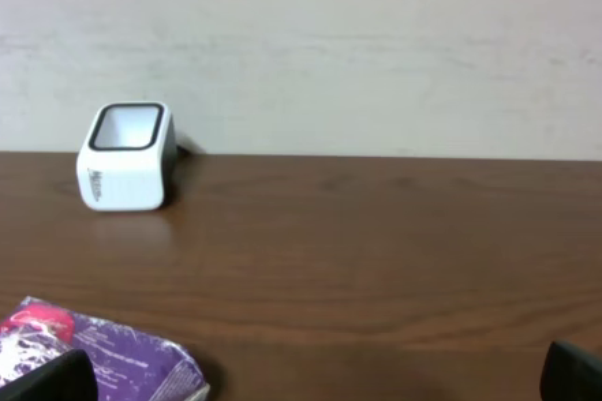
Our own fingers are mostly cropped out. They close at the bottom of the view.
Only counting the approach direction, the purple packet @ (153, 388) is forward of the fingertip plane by 9.4 cm.
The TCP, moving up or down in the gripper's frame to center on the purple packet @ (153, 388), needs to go 9.3 cm down.
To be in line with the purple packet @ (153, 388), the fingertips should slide 7.9 cm left.
